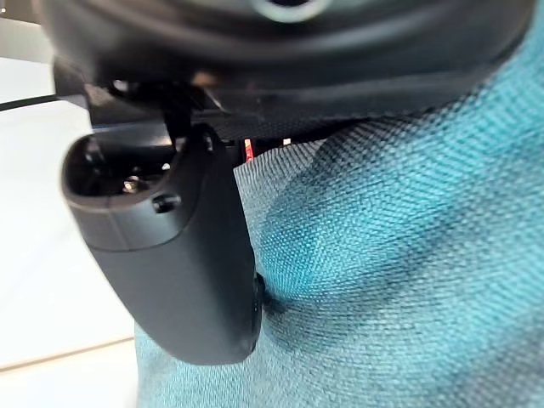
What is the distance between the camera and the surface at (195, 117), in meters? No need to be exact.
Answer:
0.07 meters.
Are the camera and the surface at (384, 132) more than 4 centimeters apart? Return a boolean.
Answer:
True
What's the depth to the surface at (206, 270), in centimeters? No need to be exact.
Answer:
7 centimeters.
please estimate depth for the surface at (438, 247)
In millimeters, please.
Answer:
64 millimeters.
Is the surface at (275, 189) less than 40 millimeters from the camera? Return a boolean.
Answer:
False
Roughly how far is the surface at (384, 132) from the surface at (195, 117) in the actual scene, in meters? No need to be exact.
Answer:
0.05 meters.
